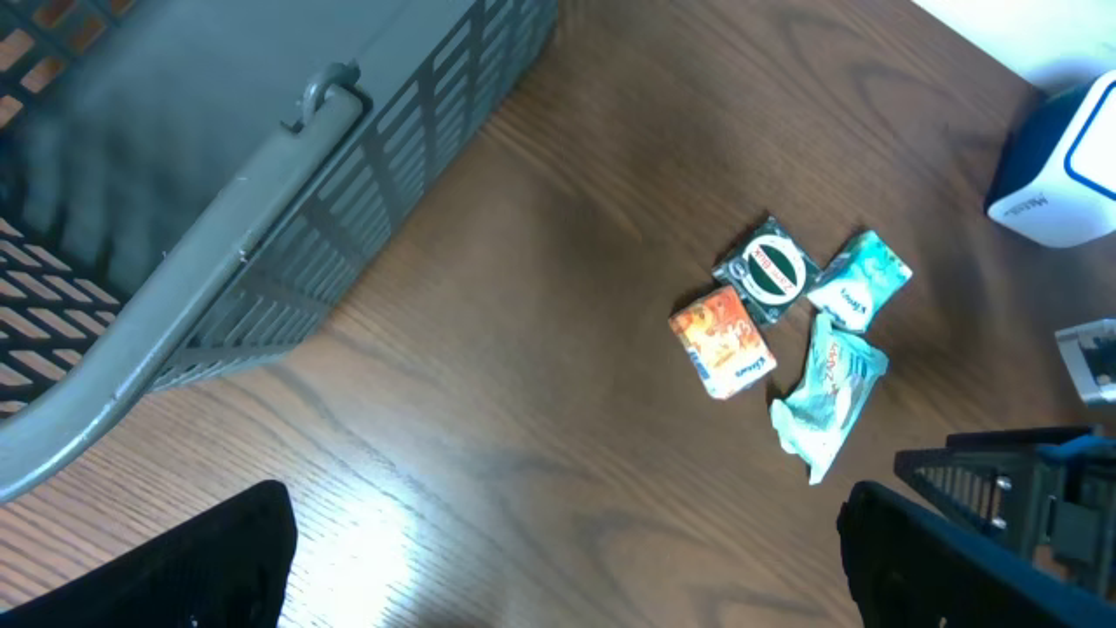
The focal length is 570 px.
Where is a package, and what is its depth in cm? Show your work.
Pixel: (815, 416)
Opposite edges: (788, 452), (856, 336)
Size in pixels = √((856 - 788)² + (452 - 336)²) = 134 px
Real size ≈ 10.8 cm
Depth = focal length × real size / size in pixels = 570 × 10.8 / 134 = 45.9 cm
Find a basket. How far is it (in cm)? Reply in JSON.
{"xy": [183, 260], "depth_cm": 14.6}
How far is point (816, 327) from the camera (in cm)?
46.2
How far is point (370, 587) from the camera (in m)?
0.401
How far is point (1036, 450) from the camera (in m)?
0.271
